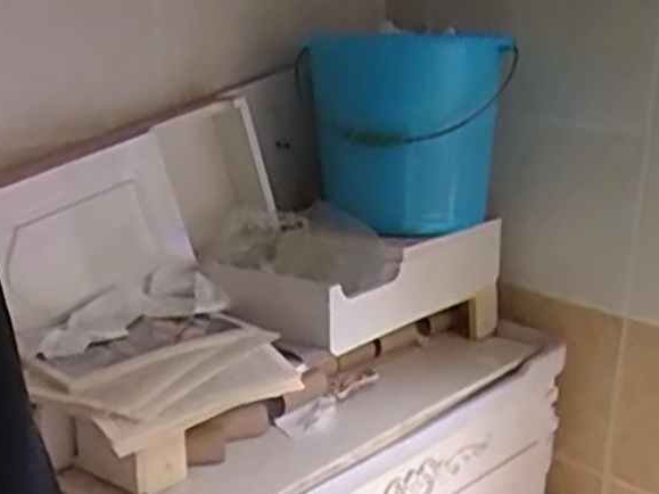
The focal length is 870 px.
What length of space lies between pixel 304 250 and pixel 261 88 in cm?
28.8

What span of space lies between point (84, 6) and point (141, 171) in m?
0.299

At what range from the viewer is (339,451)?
3.560 ft

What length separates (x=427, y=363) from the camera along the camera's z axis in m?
1.392

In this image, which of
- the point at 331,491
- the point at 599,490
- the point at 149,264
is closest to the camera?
the point at 331,491

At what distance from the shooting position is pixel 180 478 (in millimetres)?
983

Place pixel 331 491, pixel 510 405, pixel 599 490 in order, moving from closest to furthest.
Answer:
pixel 331 491
pixel 510 405
pixel 599 490

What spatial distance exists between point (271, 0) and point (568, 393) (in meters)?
0.851

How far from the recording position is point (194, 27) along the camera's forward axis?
1.382 meters

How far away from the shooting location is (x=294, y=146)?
4.710 feet

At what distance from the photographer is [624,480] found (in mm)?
1483

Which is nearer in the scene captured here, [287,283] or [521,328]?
[287,283]

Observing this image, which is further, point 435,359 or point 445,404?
point 435,359

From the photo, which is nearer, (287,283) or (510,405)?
(287,283)

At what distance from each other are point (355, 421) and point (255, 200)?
1.351ft

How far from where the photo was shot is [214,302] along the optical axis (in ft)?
3.900

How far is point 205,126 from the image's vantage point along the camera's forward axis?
1.365 metres

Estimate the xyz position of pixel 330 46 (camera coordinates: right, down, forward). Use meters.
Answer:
(0.002, -0.326, 1.403)

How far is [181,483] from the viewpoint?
101.5cm

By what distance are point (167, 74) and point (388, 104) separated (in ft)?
1.154

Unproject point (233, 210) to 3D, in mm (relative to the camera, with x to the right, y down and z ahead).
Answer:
(-153, -59, 1388)

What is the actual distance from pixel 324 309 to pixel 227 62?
0.484 meters

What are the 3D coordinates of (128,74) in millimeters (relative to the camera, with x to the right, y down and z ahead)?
(-316, -271, 1365)
